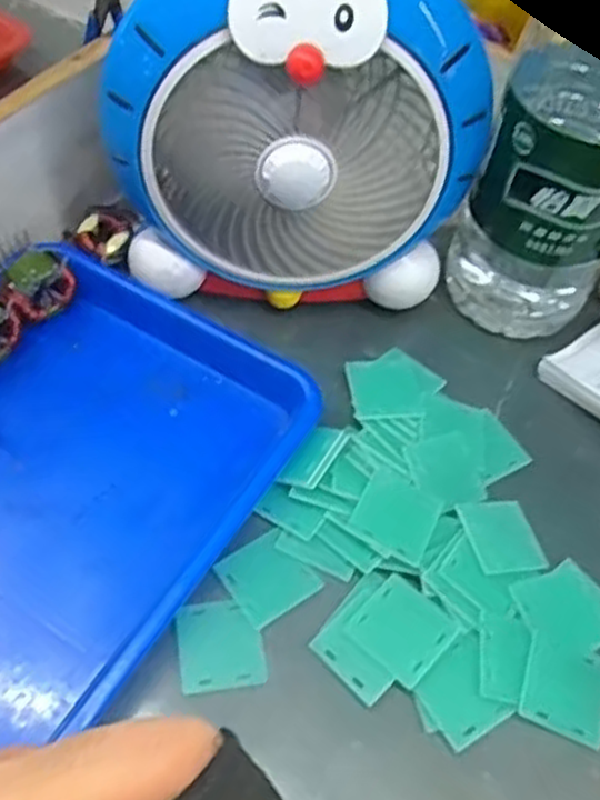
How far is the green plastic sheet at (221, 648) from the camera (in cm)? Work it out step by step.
Opposite edges: (219, 600), (219, 692)
True size ≈ 5.0 cm
Size in pixels = 692 - 600 = 92 px
Focal length ≈ 830 px
Depth = focal length × true size / size in pixels = 830 × 5.0 / 92 = 45.1 cm
